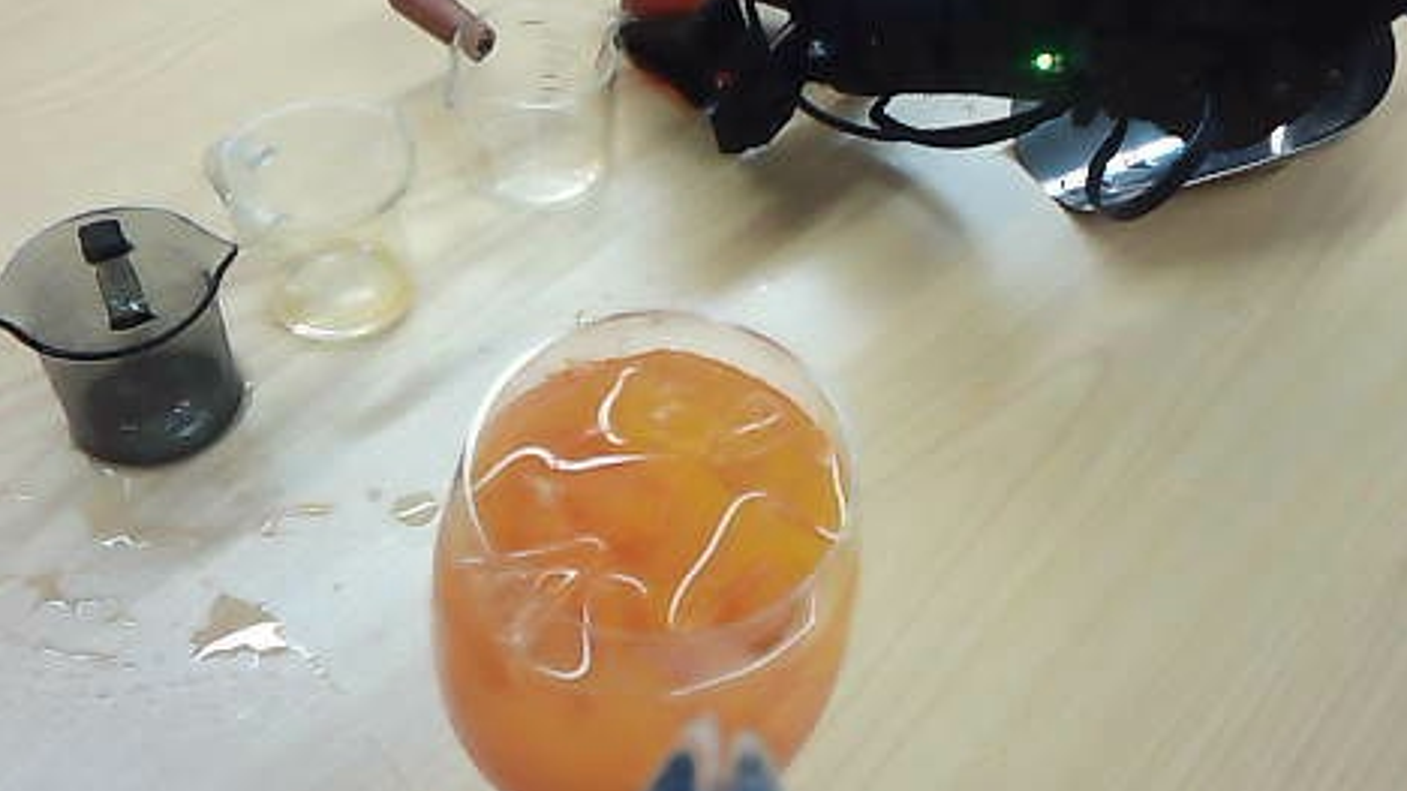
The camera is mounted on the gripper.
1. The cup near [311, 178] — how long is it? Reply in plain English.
I'd put the cup near [311, 178] at 81 mm.
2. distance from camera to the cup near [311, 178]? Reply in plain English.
About 480 mm from the camera.
